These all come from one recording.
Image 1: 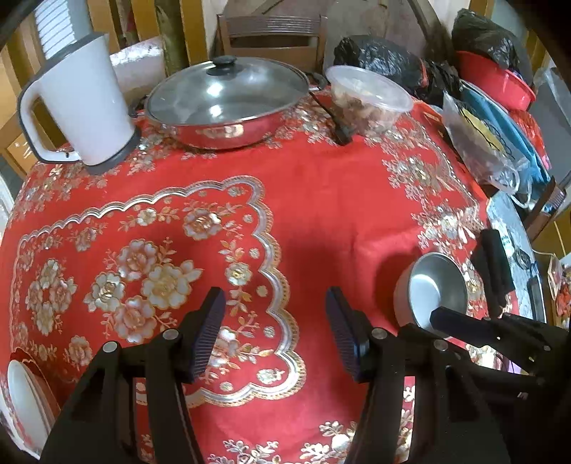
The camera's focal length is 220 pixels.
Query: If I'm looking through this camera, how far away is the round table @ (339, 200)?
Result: About 11.4 in
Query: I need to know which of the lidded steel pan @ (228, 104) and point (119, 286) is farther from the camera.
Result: The lidded steel pan @ (228, 104)
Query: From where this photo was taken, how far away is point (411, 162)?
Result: About 13.3 in
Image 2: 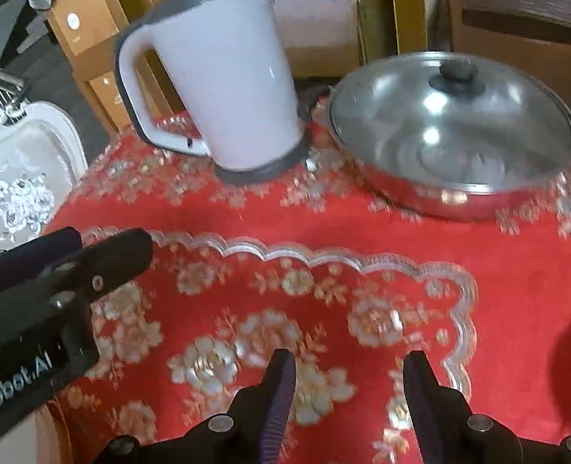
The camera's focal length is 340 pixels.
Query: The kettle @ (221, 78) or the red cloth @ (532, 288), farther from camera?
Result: The kettle
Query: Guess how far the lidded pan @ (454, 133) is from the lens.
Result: About 14.8 in
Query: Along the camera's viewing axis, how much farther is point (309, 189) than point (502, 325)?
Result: About 6.4 in
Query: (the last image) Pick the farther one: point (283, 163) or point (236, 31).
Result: Point (283, 163)
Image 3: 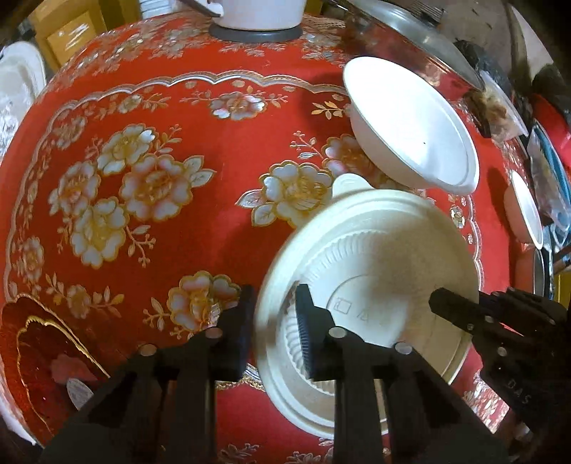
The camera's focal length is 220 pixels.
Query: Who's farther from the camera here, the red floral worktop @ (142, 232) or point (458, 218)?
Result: Point (458, 218)
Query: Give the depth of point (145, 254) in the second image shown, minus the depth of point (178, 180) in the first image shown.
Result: -6.4 in
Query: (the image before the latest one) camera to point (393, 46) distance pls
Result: About 34.8 in
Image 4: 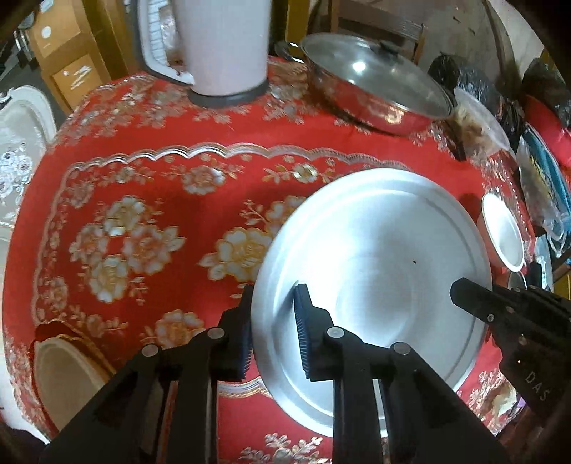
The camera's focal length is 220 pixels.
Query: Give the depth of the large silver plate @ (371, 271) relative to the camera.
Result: About 5.5 in
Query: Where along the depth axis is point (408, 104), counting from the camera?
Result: About 11.6 in
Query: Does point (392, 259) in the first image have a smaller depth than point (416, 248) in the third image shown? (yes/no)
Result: No
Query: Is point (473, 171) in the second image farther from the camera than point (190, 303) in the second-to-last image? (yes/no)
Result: Yes
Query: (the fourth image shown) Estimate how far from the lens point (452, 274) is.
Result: About 4.5 in
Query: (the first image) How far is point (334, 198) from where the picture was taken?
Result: About 11.4 in
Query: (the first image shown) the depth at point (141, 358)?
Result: About 2.5 in
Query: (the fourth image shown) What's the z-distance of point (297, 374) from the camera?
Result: About 3.9 in
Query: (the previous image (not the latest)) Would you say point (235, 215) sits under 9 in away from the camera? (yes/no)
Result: Yes
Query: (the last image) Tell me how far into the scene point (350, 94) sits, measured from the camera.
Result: About 9.1 in
